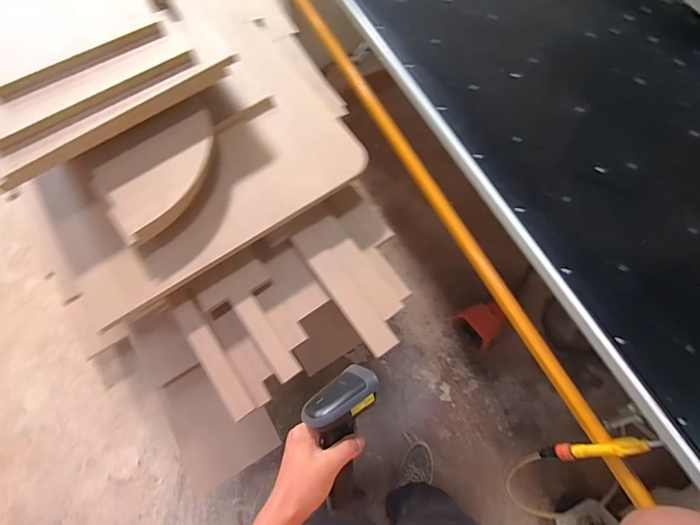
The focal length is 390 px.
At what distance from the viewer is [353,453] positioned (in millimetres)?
441

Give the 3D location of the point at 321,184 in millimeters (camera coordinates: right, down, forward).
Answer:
(-57, -158, 783)

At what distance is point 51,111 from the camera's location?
659 mm

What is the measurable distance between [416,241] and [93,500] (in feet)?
5.291

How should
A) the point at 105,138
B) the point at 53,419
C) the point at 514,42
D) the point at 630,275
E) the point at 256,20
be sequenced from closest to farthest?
the point at 630,275
the point at 105,138
the point at 514,42
the point at 256,20
the point at 53,419

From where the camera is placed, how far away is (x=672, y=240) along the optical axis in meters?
0.621

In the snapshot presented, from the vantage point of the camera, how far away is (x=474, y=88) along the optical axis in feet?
2.493

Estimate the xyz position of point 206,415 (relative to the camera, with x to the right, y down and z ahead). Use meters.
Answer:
(-0.451, 0.485, 1.214)

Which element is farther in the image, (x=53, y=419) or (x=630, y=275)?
(x=53, y=419)

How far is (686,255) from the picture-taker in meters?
0.613

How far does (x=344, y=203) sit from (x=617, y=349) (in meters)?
0.551

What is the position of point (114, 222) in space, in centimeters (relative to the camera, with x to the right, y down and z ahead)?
(-42.2, -7.2, 69.2)

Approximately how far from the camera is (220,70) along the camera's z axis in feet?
2.374

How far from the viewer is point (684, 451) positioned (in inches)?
20.88

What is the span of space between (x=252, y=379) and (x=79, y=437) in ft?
4.212

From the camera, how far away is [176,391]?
4.080 ft

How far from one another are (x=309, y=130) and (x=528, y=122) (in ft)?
1.406

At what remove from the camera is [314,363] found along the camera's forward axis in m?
1.242

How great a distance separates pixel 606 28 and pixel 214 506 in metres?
1.819

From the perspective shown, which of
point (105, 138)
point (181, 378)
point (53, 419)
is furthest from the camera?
point (53, 419)

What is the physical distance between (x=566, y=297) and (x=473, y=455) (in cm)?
100.8

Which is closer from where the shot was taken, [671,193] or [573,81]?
[671,193]

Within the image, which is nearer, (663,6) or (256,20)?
(663,6)
